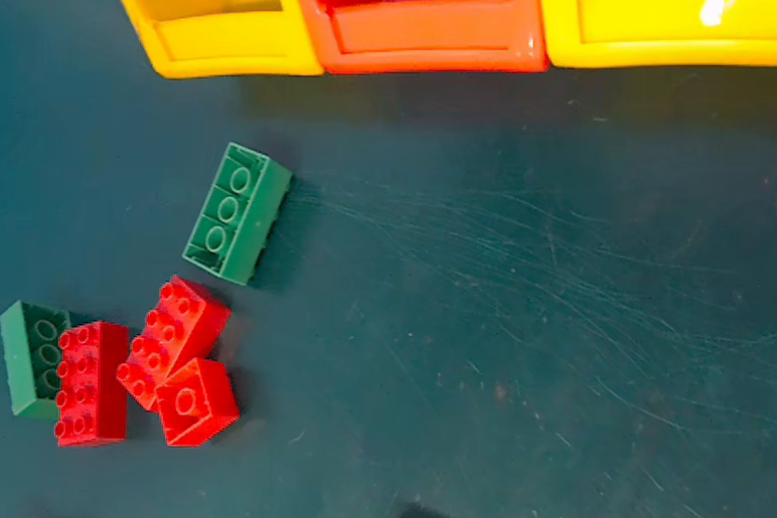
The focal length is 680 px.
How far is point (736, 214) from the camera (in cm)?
27.1
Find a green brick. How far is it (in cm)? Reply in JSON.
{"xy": [249, 185], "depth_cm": 35.4}
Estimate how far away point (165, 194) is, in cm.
41.3
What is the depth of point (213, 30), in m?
0.353
